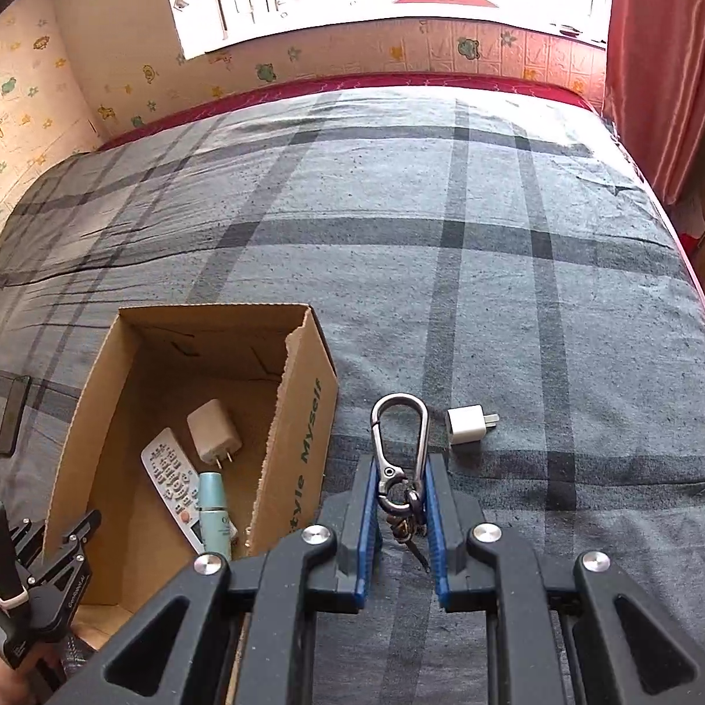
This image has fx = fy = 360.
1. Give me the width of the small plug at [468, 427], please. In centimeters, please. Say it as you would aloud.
three centimetres
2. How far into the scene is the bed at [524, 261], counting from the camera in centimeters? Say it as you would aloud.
forty centimetres
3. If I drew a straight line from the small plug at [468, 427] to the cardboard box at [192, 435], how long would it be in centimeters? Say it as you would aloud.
twenty-five centimetres
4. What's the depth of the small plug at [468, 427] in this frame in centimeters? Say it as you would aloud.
twenty-nine centimetres
